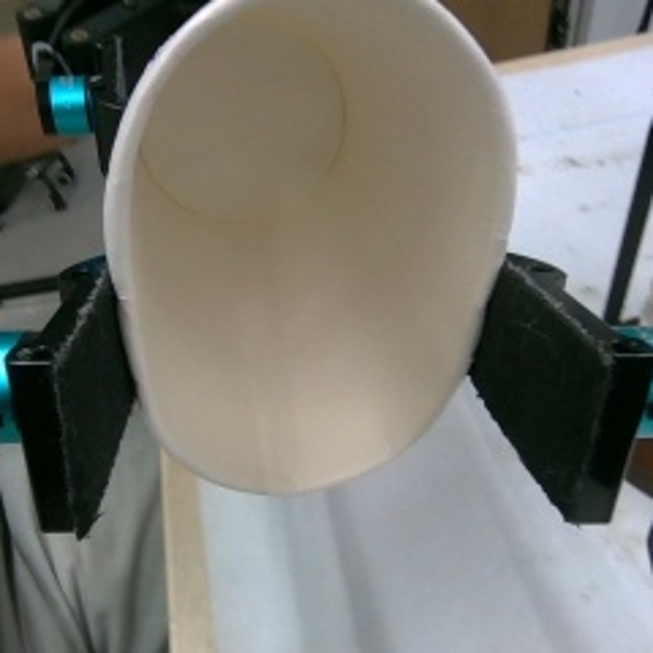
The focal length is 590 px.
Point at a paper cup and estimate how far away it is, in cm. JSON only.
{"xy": [311, 180], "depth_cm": 15.8}
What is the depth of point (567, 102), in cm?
48.5
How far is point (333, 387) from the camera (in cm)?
11.5
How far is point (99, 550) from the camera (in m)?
0.344
